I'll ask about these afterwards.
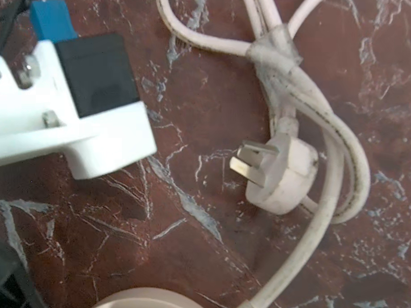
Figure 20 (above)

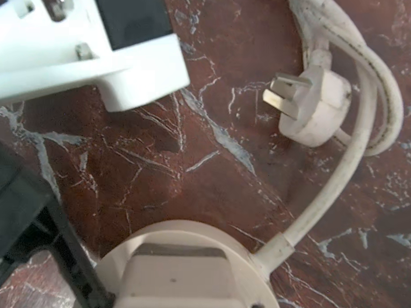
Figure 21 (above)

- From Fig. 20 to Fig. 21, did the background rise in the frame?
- Yes
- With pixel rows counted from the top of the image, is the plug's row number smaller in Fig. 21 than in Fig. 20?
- Yes
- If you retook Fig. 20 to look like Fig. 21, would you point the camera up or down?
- Down
